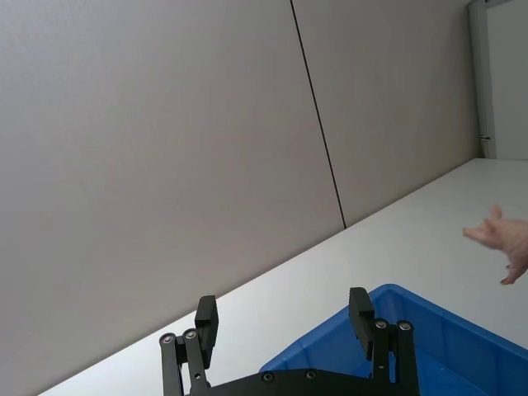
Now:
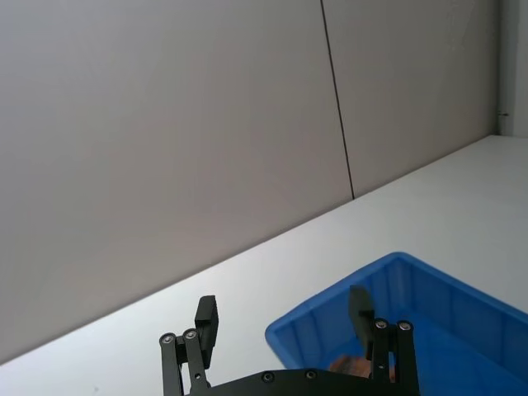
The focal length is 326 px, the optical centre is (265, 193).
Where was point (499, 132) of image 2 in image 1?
[483, 155]
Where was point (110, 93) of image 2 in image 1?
[101, 138]
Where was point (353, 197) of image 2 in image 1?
[345, 226]
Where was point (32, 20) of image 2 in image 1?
[25, 74]
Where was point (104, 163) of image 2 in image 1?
[94, 207]
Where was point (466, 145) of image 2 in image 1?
[452, 169]
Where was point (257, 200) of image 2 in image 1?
[249, 234]
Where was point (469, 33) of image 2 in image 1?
[444, 65]
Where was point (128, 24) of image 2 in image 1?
[117, 72]
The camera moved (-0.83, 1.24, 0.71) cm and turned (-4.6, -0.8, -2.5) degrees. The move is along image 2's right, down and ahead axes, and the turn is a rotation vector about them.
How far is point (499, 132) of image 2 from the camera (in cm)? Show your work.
Same point in image 1: (483, 155)
Lens distortion: small
With the camera's turn undone = (483, 155) rotated by (4.6, 0.8, 2.5) degrees = (494, 138)
Disparity in y = 138 - 132 = 6 px, too small to triangulate
Depth: about 75.2 cm
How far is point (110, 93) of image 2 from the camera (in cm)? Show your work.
Same point in image 1: (101, 138)
Lens distortion: small
With the camera's turn undone = (101, 138) rotated by (4.6, 0.8, 2.5) degrees = (107, 104)
Disparity in y = 104 - 93 = 11 px
Pixels from centre = 104 - 193 = -89 px
Depth = (focal length * move down - pixels from centre * move ahead) / disparity = (326 * 1.24 - (-89) * 0.71) / 11 = (404.24 - (-63.19)) / 11 = 467.43 / 11 = 42.5 cm
